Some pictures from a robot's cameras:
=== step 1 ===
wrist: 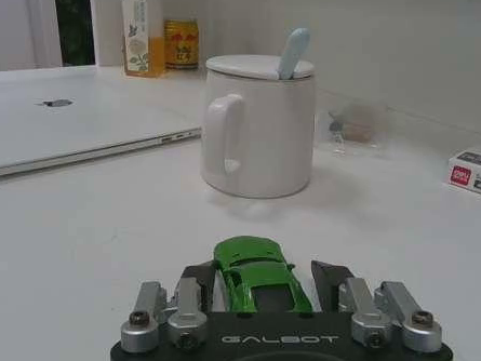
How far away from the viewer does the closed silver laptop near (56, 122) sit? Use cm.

44.4 cm

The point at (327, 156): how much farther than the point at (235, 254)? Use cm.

21.1 cm

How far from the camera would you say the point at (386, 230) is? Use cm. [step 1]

29.3 cm

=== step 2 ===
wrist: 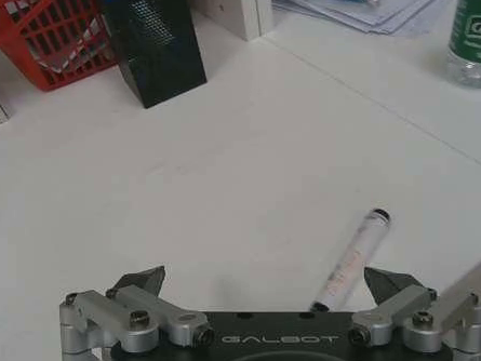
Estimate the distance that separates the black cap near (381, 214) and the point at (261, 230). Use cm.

8.4 cm

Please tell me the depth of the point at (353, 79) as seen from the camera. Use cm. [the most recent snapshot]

41.0 cm

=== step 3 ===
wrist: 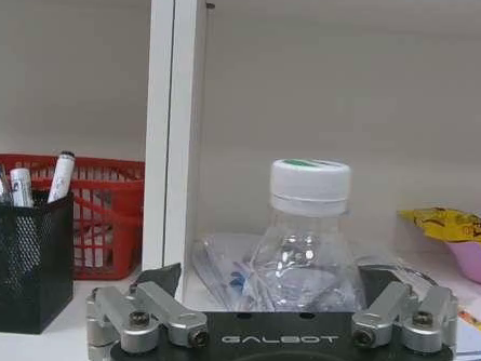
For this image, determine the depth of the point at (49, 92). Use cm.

59.8 cm

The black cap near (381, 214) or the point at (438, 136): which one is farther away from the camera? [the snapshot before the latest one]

The point at (438, 136)

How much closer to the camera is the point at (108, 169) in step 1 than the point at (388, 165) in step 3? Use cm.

27.4 cm

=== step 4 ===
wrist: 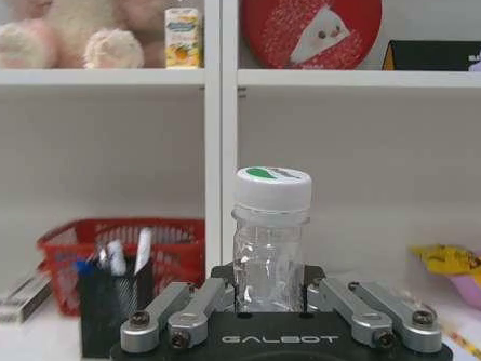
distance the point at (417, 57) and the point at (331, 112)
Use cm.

16.5 cm

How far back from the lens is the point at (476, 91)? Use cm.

55.2 cm

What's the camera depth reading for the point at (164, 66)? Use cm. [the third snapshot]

36.3 cm

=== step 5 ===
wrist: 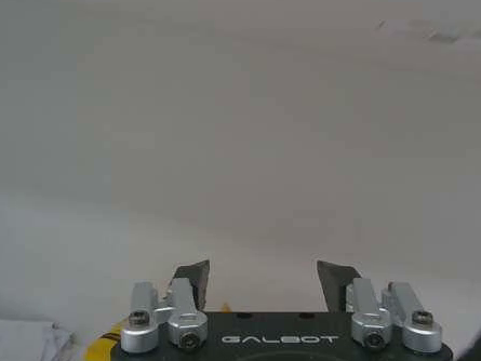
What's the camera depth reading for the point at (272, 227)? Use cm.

44.3 cm

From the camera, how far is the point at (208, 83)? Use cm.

42.5 cm

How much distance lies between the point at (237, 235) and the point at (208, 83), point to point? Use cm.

15.9 cm

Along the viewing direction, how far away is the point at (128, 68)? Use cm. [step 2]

39.9 cm

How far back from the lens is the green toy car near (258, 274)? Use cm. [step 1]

19.3 cm

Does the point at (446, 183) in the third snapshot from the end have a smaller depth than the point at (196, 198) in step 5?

No

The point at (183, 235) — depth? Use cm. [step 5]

45.4 cm

